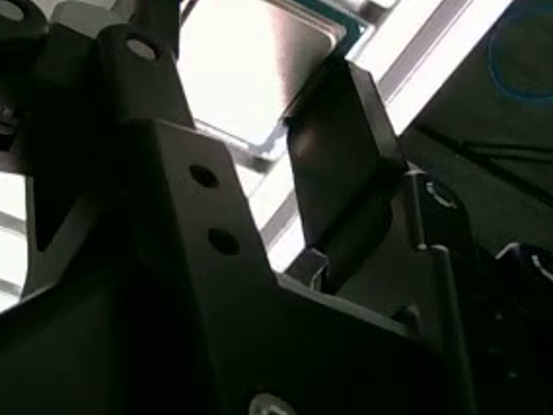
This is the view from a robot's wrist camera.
How far does the camera sit from pixel (x=487, y=100)? Round it. 136 centimeters
Estimate how far pixel (x=195, y=330) lies from pixel (x=355, y=248) in the physical scene. Round it. 6 centimeters
Is the separation between pixel (x=82, y=92) and the camera under 8 centimeters? Answer yes or no. No
What's the distance from my viewpoint to pixel (x=355, y=248)? Round it. 13 centimeters
